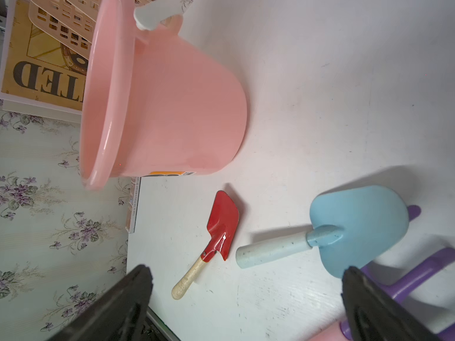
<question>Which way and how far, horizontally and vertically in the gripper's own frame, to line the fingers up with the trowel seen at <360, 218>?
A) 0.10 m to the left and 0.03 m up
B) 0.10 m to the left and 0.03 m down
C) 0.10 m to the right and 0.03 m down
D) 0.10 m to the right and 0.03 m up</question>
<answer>C</answer>
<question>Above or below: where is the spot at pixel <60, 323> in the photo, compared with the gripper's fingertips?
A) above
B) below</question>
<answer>B</answer>
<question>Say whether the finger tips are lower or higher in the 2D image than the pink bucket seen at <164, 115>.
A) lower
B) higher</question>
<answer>A</answer>
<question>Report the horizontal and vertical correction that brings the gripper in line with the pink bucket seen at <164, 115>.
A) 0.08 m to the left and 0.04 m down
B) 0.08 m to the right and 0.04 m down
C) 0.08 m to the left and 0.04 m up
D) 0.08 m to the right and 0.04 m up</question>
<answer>C</answer>
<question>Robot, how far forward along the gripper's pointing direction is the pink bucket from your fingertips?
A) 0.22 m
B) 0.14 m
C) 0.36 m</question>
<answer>B</answer>
